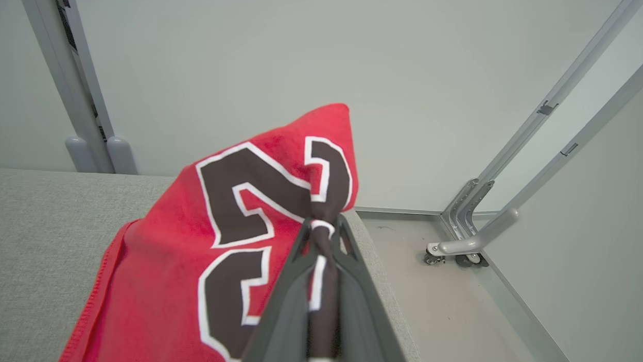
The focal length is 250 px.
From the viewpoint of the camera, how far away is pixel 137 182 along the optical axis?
304mm

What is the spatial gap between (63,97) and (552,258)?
102.9 centimetres

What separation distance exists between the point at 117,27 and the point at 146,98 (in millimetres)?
119

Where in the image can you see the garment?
(162, 282)

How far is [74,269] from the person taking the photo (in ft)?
0.67

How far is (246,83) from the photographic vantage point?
0.47m

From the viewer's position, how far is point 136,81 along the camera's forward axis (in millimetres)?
433

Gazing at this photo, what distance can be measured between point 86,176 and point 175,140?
246mm

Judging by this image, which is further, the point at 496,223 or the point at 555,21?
the point at 496,223

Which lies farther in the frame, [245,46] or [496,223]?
[496,223]

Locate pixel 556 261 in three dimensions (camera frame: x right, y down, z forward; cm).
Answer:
(52.0, 17.9, 54.5)

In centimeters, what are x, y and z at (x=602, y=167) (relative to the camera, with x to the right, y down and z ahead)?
(55.9, -2.7, 48.1)

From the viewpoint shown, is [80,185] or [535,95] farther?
[535,95]

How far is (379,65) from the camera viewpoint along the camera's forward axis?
0.49m

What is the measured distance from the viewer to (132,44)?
39.5 cm

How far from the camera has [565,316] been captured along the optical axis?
20.16 inches

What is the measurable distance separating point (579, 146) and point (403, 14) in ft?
1.54

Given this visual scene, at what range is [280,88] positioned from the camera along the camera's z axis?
48.6 cm
